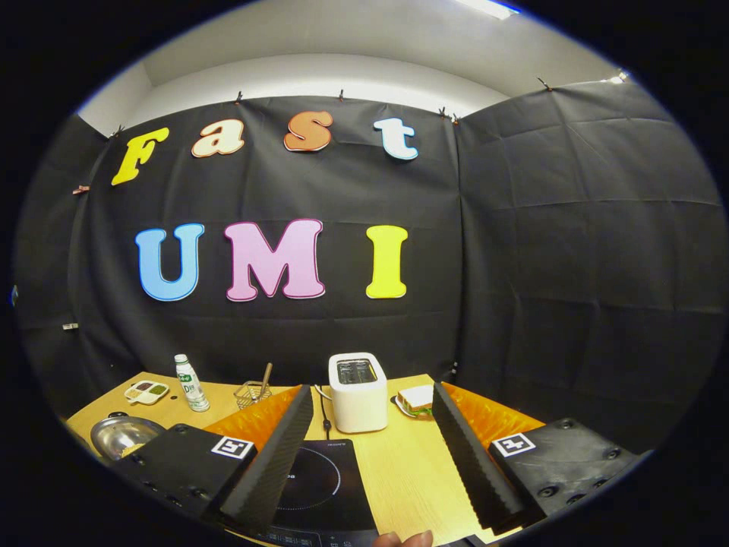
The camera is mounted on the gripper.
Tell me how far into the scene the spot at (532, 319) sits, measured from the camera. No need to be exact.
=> Looks like 725 millimetres.
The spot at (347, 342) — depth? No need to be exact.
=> Somewhere near 924 millimetres.
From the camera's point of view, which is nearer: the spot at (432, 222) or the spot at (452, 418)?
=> Looks like the spot at (452, 418).
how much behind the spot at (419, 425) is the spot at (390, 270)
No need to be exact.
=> 506 millimetres.
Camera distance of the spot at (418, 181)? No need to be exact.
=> The spot at (418, 181) sits about 1043 millimetres away.
